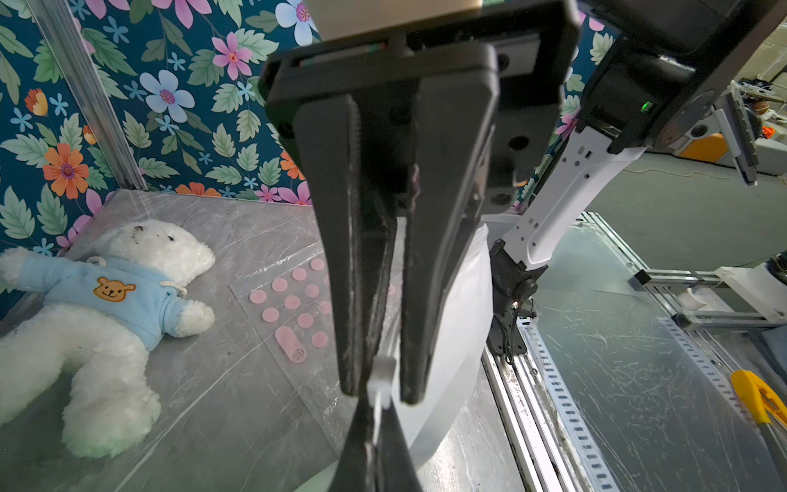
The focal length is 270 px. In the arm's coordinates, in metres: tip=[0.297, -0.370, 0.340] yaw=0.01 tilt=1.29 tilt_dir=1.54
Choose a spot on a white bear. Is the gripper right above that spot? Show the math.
White bear: pixel (94, 330)
Going straight down, the gripper lands at: (380, 402)
Error right in the picture ≈ -0.303 m
Error up in the picture ≈ 0.137 m
Picture right, in the arm's axes = (cos(yaw), sin(yaw)) = (cos(0.01), sin(0.01)) = (1.000, 0.010)
Picture up, in the arm's axes = (-sin(yaw), cos(yaw)) = (-0.010, 1.000)
Move = error right · picture right + error up · picture up = -0.303 · (1.000, 0.010) + 0.137 · (-0.010, 1.000) = (-0.304, 0.134) m
Target = tip + move = (0.297, -0.370) + (-0.304, 0.134) = (-0.007, -0.236) m
Distance to move = √((-0.304)² + 0.134²) = 0.332 m
Lined up (within 0.02 m)? 0.332 ≥ 0.02, so no
